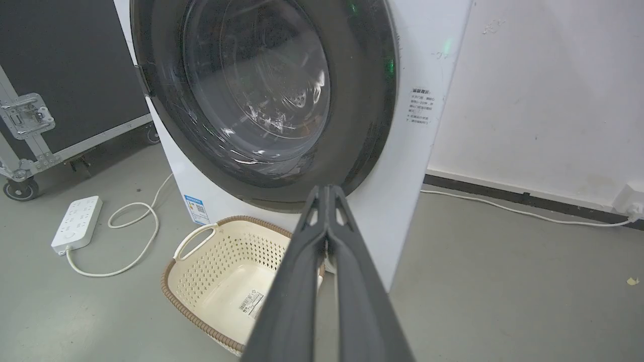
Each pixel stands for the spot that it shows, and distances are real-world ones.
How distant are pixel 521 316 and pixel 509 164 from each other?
473 millimetres

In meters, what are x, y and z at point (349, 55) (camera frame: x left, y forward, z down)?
(-0.035, 0.303, -0.154)

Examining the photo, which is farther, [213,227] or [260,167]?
[213,227]

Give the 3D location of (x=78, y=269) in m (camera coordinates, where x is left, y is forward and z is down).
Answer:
(0.671, 0.650, 0.251)

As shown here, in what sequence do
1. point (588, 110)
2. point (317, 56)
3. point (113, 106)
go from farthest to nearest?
point (113, 106), point (588, 110), point (317, 56)

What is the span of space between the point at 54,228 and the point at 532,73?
5.078ft

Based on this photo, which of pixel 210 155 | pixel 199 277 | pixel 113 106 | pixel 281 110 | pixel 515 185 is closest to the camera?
pixel 281 110

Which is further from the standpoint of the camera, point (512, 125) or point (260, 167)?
point (512, 125)

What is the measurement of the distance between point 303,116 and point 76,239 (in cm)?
80.2

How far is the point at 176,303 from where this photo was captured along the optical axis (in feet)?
1.410

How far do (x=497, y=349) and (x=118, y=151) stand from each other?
5.423ft

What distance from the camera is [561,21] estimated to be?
57.4cm

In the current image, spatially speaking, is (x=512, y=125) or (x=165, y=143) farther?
(x=512, y=125)

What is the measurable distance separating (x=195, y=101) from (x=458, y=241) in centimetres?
78.7

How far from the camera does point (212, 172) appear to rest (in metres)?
0.526

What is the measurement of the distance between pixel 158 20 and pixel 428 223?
0.847 meters

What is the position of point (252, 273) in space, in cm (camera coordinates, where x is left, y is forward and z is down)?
(18.0, 64.8, 24.8)

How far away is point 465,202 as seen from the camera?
0.878 metres

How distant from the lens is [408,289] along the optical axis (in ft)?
2.011

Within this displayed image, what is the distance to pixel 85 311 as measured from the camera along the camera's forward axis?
1.828ft

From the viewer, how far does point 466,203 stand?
873mm

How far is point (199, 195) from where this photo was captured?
664mm

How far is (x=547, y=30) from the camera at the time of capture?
59.5cm
